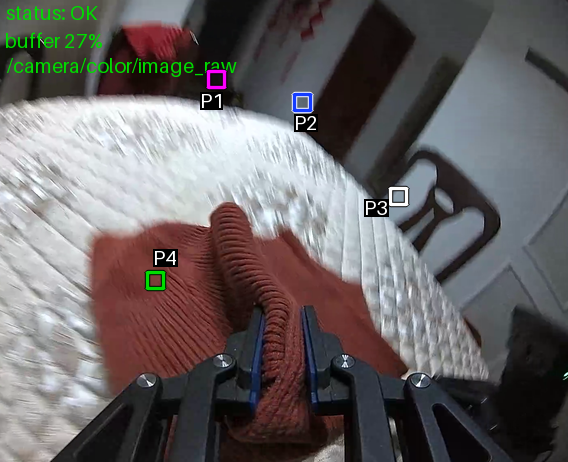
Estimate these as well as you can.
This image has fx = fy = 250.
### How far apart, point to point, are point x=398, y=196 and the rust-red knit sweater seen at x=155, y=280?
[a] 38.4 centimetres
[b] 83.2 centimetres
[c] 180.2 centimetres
b

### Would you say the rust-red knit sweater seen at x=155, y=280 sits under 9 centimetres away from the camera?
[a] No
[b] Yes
a

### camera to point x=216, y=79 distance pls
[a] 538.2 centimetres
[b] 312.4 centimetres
b

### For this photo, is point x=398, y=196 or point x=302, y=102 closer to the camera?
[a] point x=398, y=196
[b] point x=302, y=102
a

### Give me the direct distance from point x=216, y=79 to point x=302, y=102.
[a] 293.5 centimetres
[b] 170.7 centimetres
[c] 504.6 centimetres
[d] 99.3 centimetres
b

